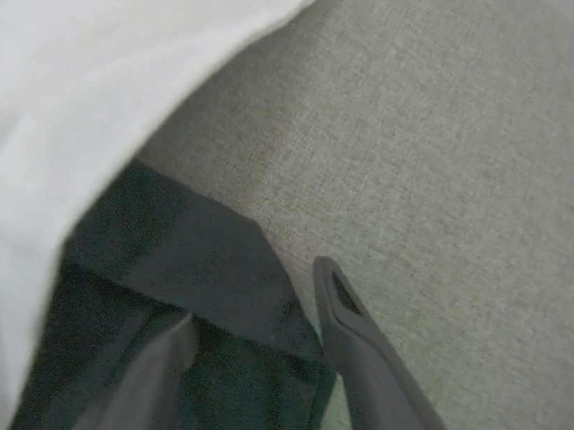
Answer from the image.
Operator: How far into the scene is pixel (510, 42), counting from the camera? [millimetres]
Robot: Roughly 169 millimetres from the viewpoint.
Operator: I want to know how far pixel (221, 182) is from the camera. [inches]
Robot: Estimated at 4 inches.
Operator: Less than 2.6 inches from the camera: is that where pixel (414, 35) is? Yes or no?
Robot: No.
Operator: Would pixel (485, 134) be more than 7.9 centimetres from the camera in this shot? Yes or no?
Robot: Yes.
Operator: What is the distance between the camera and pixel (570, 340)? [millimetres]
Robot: Its depth is about 142 millimetres.
